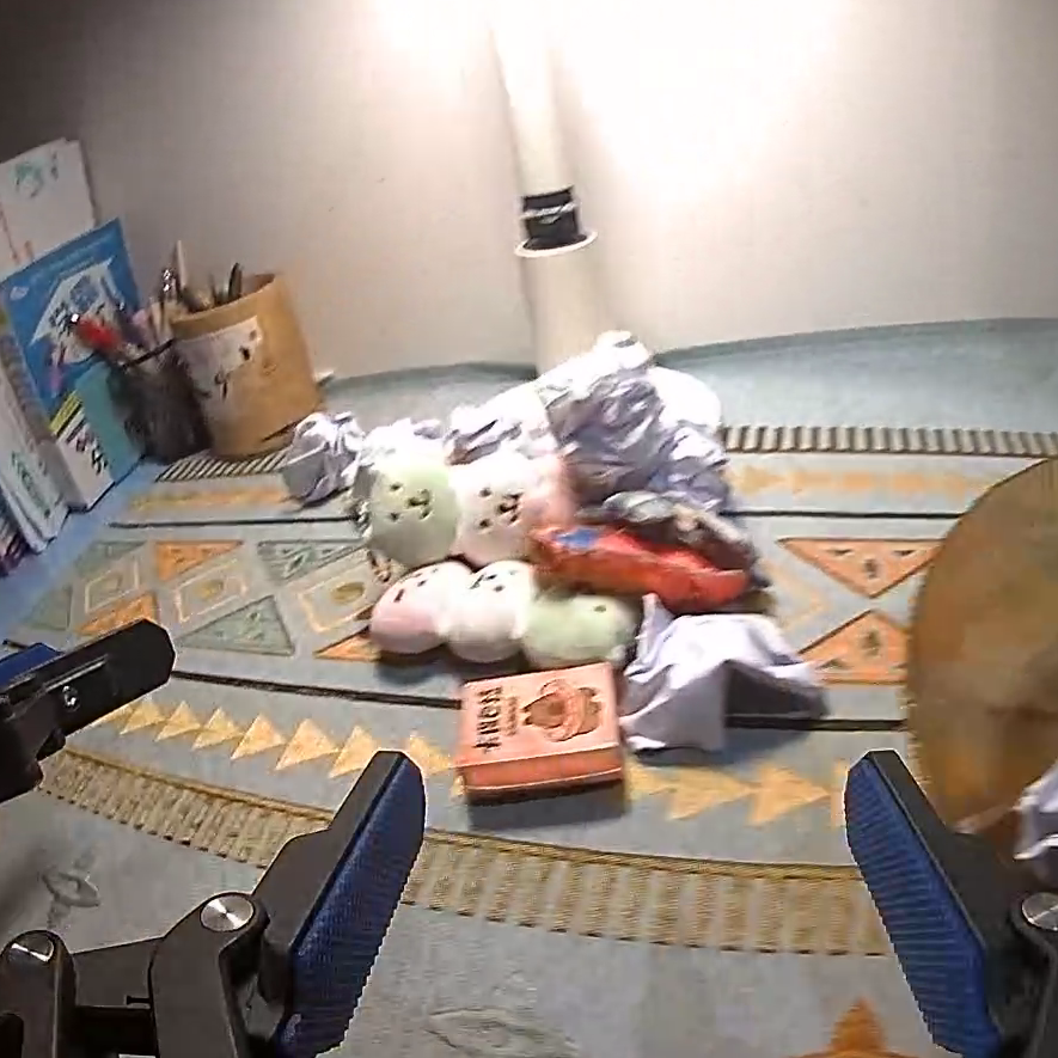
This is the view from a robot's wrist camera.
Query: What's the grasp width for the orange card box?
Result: approx. 55 millimeters
